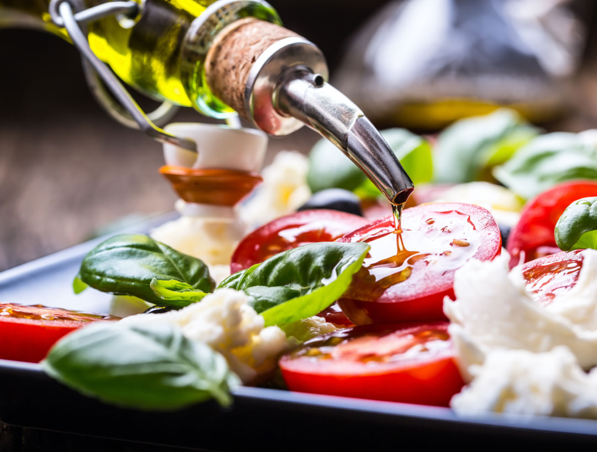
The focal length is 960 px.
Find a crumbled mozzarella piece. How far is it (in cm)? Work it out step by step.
Position in the image: (228, 331)
Endpoints: (127, 317), (282, 352)
Size in pixels = sqrt((282 - 127)^2 + (352 - 317)^2) = 159 px
Actual size ≈ 4.2 cm
Distance = focal length * actual size / size in pixels = 960 * 4.2 / 159 = 25.4 cm
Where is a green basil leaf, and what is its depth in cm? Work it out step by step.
Position in the image: (140, 366)
Endpoints: (49, 355), (237, 379)
Size in pixels = sqrt((237 - 49)^2 + (379 - 355)^2) = 190 px
Actual size ≈ 4.5 cm
Distance = focal length * actual size / size in pixels = 960 * 4.5 / 190 = 22.7 cm
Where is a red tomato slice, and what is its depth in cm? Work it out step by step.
Position in the image: (378, 365)
Endpoints: (279, 363), (455, 363)
Size in pixels = 455 - 279 = 176 px
Actual size ≈ 4.5 cm
Distance = focal length * actual size / size in pixels = 960 * 4.5 / 176 = 24.5 cm
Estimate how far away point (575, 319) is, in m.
0.253
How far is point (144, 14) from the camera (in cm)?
35.4
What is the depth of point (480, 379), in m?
0.229
